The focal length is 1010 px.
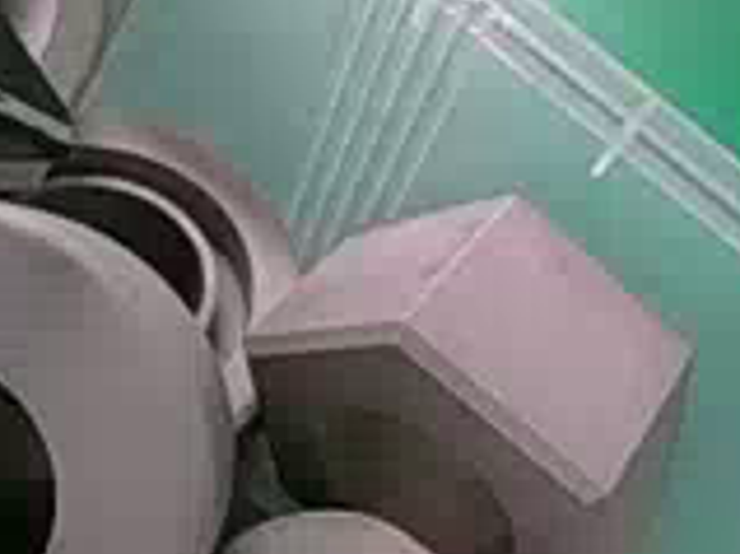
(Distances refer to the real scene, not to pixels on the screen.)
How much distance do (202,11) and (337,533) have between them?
12.5cm

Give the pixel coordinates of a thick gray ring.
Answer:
[146, 388]

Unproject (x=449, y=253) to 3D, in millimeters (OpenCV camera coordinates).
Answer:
(16, -4, 197)

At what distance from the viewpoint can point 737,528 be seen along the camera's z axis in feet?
0.782

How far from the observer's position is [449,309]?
0.616 ft

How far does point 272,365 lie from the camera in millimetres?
214

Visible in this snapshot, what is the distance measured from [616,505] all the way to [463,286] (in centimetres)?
5.1

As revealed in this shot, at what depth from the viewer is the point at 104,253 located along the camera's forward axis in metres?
0.189

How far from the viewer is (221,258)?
0.853ft

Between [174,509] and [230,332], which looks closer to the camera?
[174,509]

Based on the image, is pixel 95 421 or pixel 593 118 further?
pixel 593 118

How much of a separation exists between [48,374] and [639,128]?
0.116m

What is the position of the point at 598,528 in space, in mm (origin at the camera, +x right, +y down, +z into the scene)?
(43, 47, 183)

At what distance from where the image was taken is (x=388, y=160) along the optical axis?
0.235 meters

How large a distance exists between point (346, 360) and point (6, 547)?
7.9cm

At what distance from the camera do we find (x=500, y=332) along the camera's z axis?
0.188 m

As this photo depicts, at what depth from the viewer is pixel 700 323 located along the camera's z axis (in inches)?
8.18

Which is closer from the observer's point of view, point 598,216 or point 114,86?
point 598,216
